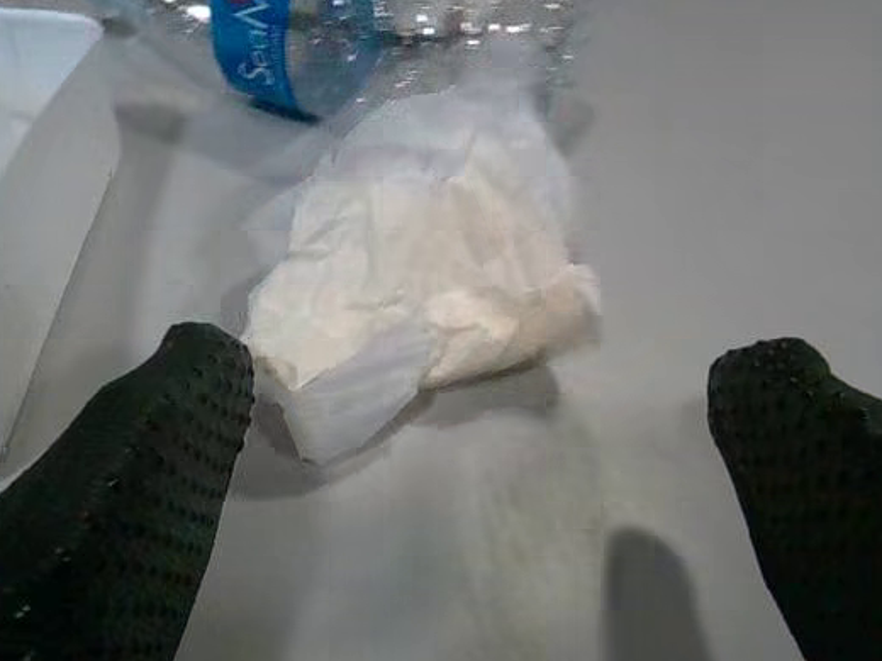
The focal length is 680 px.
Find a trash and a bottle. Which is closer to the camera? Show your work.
Trash: pixel (428, 273), depth ≈ 11.8 cm
Bottle: pixel (319, 14), depth ≈ 16.7 cm
Comparison: 11.8 < 16.7
Closer to the camera: trash
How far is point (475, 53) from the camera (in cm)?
15.9
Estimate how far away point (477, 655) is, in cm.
9.5
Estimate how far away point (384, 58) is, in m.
0.168
